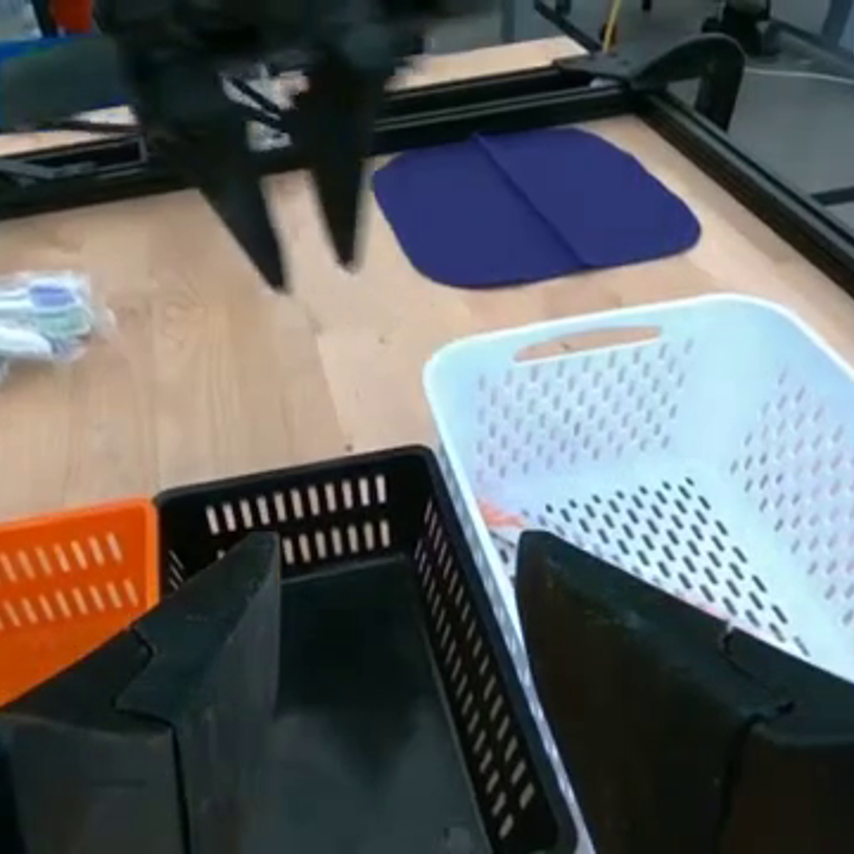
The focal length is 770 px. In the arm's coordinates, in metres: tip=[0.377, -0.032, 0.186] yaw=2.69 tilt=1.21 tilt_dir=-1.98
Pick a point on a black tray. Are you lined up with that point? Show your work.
Black tray: at (409, 762)
Spot straight below the gripper: below the image
Gap right in the image ≈ 0.000 m
Gap up in the image ≈ 0.053 m
Image right, in the arm's axes = (cos(yaw), sin(yaw)) = (cos(2.69), sin(2.69)) = (-0.900, 0.436)
Image up, in the arm's axes = (-sin(yaw), cos(yaw)) = (-0.436, -0.900)
Move = gap right × image right + gap up × image up = 0.000 × (-0.900, 0.436) + 0.053 × (-0.436, -0.900) = (-0.023, -0.048) m
Goal = tip + move = (0.377, -0.032) + (-0.023, -0.048) = (0.354, -0.080) m
Distance to move = √((-0.023)² + (-0.048)²) = 0.053 m
Lined up (within 0.02 m)? 0.053 ≥ 0.02, so no
